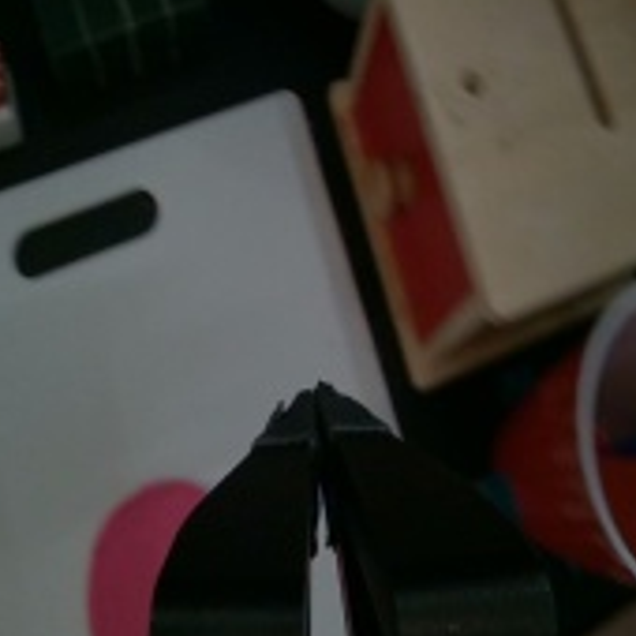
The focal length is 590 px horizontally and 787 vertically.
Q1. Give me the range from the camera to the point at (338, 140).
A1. 353 millimeters

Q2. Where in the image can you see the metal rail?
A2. I can't see the metal rail here.

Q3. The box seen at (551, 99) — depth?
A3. 252 millimeters

